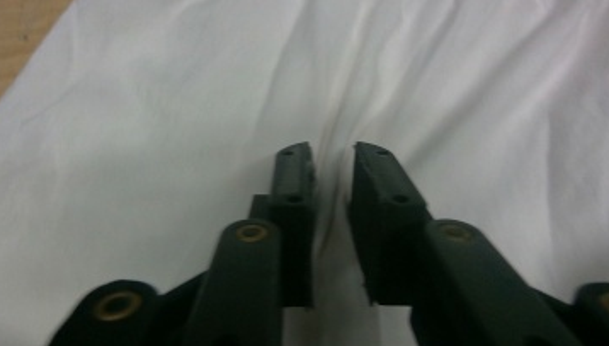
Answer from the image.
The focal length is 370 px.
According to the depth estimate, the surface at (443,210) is 0.12 metres from the camera.
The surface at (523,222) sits 0.12 metres from the camera.
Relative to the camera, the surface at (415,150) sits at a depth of 0.13 metres.
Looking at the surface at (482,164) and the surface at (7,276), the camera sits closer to the surface at (7,276).
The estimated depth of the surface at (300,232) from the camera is 0.08 metres.
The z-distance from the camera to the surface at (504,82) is 0.15 metres.
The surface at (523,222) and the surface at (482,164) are 0.02 metres apart.
